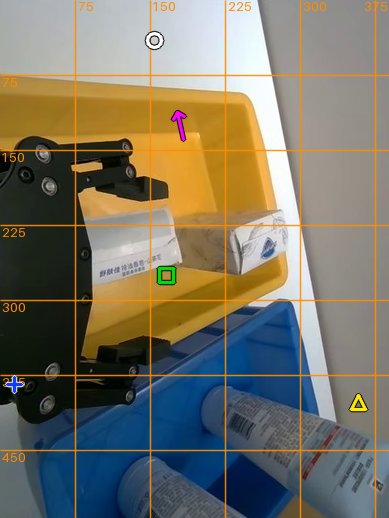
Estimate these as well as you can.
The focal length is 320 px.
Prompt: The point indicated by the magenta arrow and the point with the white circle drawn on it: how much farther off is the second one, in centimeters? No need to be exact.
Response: 4 cm

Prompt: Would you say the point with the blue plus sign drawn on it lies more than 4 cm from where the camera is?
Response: yes

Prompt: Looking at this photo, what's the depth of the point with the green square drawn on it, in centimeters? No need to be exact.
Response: 30 cm

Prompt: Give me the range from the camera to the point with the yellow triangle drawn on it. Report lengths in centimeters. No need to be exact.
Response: 45 cm

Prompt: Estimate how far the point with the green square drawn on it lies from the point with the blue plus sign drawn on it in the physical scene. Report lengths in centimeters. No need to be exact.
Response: 21 cm

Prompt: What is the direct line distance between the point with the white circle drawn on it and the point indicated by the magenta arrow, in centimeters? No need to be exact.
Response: 11 cm

